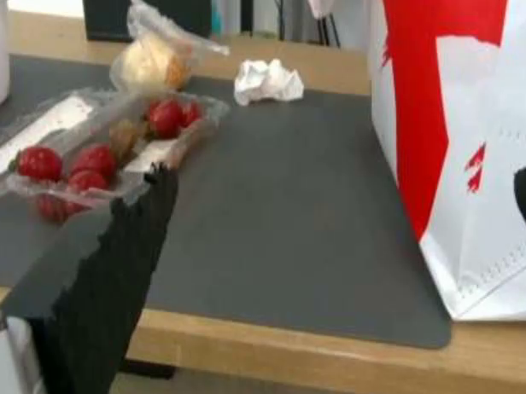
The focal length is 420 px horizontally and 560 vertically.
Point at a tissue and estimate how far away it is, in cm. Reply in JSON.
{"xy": [261, 81], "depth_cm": 54.3}
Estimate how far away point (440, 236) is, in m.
0.281
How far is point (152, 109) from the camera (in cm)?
44.0
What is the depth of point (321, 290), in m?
0.294
